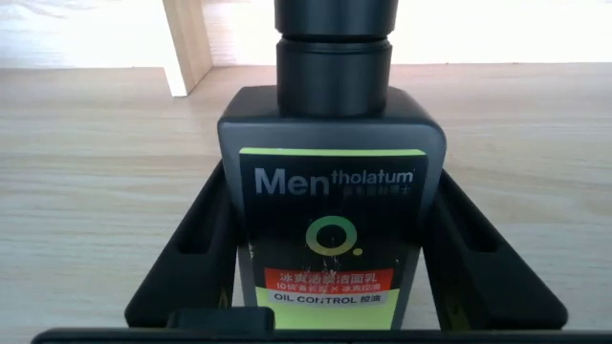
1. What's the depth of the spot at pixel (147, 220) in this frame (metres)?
0.19
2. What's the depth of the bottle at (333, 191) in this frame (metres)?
0.09
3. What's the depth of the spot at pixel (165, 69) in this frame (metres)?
0.35
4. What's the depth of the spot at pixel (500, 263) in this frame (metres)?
0.08
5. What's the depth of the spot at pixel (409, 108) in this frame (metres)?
0.09
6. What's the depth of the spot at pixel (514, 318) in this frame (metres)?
0.06
